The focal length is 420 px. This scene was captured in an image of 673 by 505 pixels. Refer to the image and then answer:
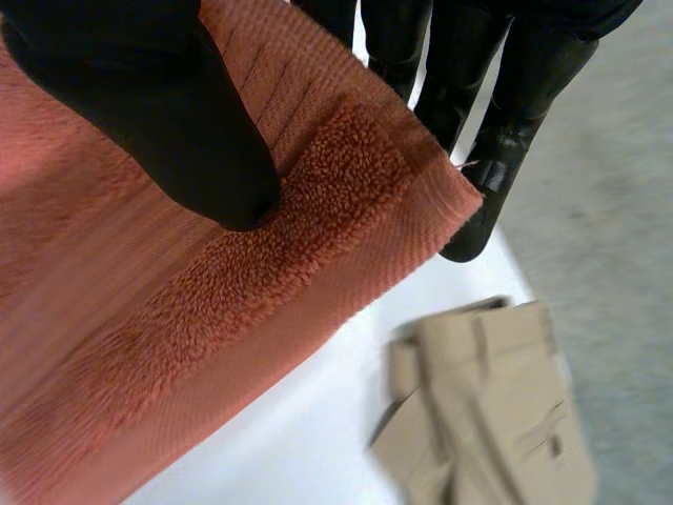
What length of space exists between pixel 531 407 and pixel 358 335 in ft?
0.52

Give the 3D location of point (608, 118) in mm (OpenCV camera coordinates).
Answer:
(339, -161, 505)

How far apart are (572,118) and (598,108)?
3.0 cm

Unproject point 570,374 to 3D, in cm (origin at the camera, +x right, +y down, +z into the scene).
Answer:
(36.1, 19.0, 62.4)

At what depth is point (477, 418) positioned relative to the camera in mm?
305

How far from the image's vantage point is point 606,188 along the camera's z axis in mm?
528

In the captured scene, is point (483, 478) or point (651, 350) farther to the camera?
point (651, 350)

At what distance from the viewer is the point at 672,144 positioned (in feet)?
1.56

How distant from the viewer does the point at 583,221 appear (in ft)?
1.82

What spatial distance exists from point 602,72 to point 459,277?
0.999 ft

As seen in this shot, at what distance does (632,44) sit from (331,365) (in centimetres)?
49.9

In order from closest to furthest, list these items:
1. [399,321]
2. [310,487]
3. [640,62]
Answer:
[310,487]
[399,321]
[640,62]

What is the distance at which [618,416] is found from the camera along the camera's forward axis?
0.60 meters

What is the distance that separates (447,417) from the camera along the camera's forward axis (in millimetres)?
309

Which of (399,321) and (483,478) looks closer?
(483,478)

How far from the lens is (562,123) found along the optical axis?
1.762 feet

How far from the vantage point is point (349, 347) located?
1.076 ft

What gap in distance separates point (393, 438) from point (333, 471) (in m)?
0.05

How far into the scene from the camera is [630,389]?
58.1 cm

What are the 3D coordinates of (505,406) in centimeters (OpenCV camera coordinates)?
(13.4, 12.3, 32.1)

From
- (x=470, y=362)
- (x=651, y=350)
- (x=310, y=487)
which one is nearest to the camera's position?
(x=310, y=487)

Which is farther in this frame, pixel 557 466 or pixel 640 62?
pixel 640 62

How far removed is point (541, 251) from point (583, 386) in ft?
0.71
